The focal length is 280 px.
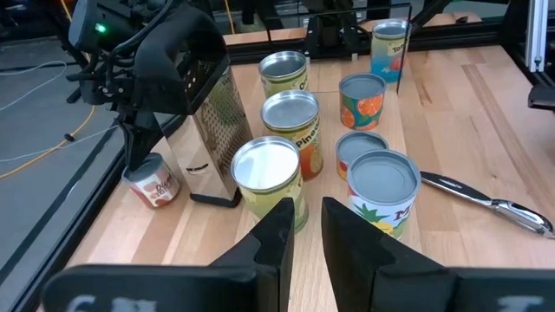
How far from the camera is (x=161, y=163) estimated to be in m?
0.42

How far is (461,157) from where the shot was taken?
0.41 meters

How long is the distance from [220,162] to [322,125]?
0.17m

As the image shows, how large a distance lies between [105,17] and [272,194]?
24.8cm

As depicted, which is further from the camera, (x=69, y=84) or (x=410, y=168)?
(x=69, y=84)

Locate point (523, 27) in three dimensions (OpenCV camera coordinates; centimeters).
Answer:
(47.3, -25.6, 54.0)

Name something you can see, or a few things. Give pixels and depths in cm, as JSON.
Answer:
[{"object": "small red-labelled can", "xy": [153, 181], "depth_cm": 40.1}]

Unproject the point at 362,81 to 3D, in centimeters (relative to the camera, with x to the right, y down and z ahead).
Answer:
(11.9, -11.2, 40.2)

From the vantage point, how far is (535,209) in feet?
1.12

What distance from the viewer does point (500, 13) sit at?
68.8cm

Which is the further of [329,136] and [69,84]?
[69,84]

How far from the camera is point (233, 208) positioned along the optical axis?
415mm

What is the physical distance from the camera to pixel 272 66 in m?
0.40

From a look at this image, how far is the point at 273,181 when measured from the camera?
0.847ft

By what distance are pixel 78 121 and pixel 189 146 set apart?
246.8 cm

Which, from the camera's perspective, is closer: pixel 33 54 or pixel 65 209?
pixel 65 209

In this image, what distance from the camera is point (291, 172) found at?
0.26 m

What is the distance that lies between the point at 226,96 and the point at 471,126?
387 mm
